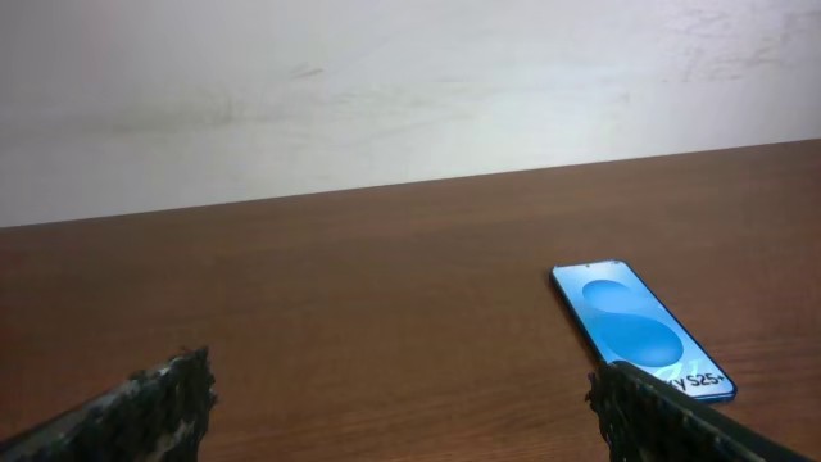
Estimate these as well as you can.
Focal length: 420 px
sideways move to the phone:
right by 6.9 inches
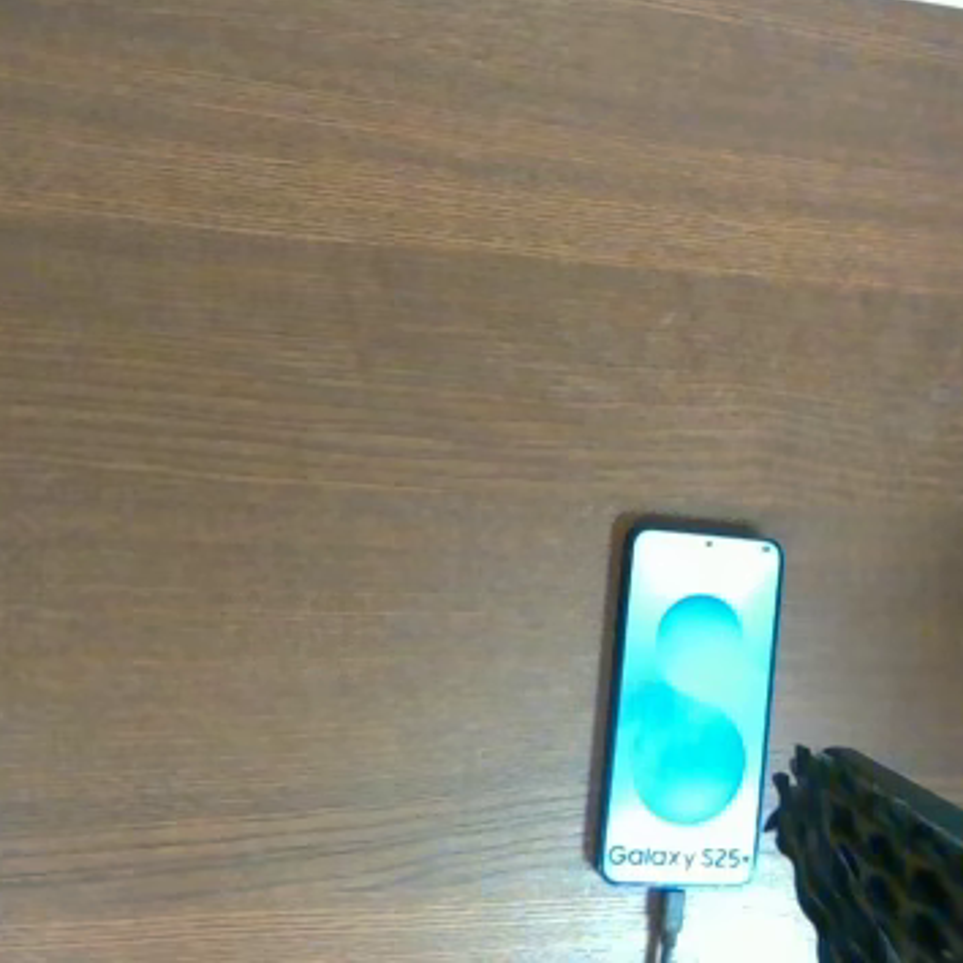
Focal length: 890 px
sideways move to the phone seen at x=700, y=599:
right by 5.4 inches
